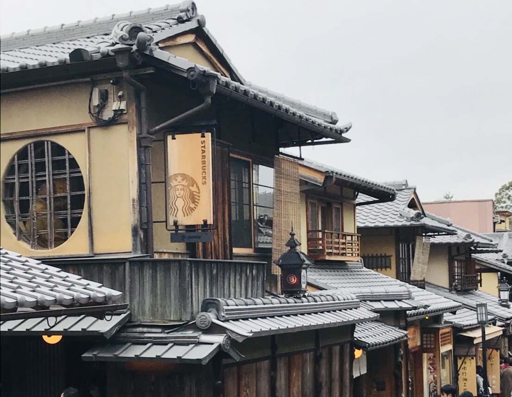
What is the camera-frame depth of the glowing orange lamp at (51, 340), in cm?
1132.0
